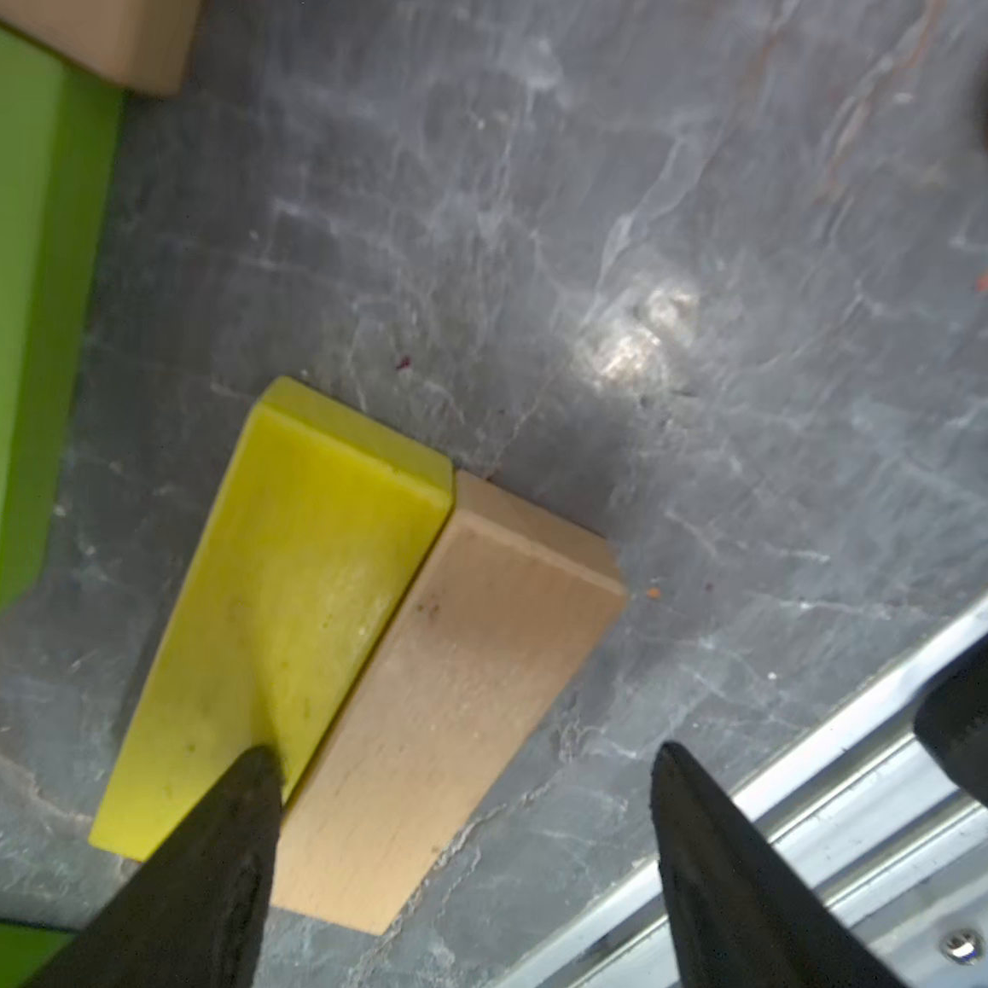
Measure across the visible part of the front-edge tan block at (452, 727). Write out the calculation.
Physical size ≈ 2.9 cm
Edge pixels: (359, 681), (513, 758)
Size in pixels = √((513 - 359)² + (758 - 681)²) = 172 px
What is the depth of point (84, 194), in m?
0.07
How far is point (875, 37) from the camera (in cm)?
7.2
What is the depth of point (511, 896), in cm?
13.9
